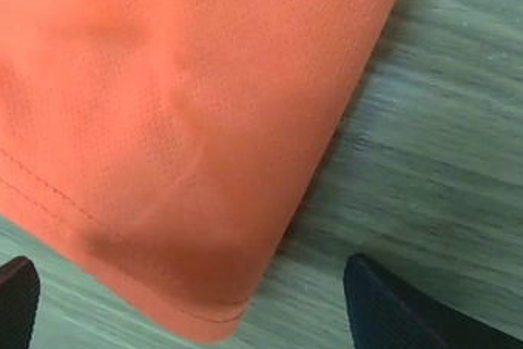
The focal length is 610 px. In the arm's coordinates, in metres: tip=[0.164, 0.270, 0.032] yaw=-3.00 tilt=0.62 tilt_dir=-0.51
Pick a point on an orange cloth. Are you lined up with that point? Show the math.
Orange cloth: at (121, 13)
Spot straight below the gripper: (189, 268)
Gap right in the image: about -0.019 m
Gap up in the image: about 0.059 m
Image right, in the arm's axes = (cos(yaw), sin(yaw)) = (cos(-3.00), sin(-3.00)) = (-0.990, -0.141)
Image up, in the arm's axes = (-sin(yaw), cos(yaw)) = (0.141, -0.990)
Move = gap right * image right + gap up * image up = -0.019 * (-0.990, -0.141) + 0.059 * (0.141, -0.990) = (0.027, -0.056) m
Goal = tip + move = (0.164, 0.270) + (0.027, -0.056) = (0.191, 0.214) m
Length of the move = sqrt(0.027^2 + (-0.056)^2) = 0.062 m
Lined up (within 0.02 m)? 0.062 >= 0.02, so no
